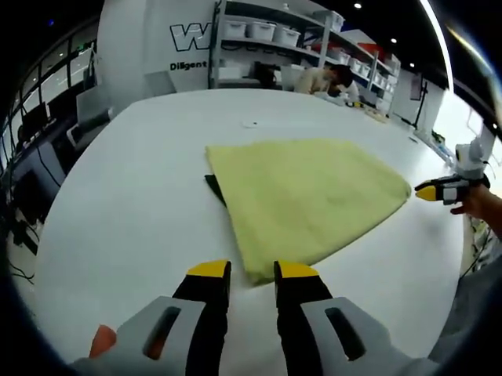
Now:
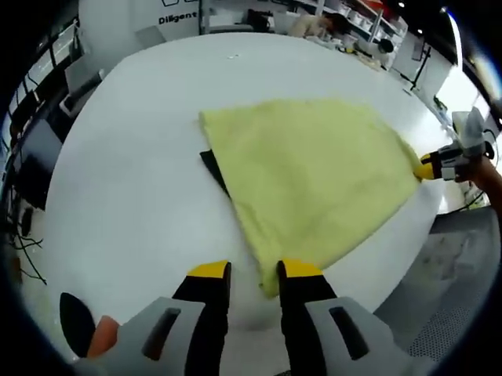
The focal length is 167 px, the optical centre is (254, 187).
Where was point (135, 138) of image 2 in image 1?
[133, 251]
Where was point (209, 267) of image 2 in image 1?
on the gripper
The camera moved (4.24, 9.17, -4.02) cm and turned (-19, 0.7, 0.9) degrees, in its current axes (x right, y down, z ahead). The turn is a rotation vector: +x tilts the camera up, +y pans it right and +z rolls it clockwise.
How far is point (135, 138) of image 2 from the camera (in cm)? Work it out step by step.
Match in image 1: (133, 251)
Lens distortion: too large to triangulate
Estimated depth ≈ 18.2 cm
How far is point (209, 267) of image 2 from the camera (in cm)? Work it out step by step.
Match in image 1: it moves with the camera, so can't triangulate
Estimated depth ≈ 9.8 cm
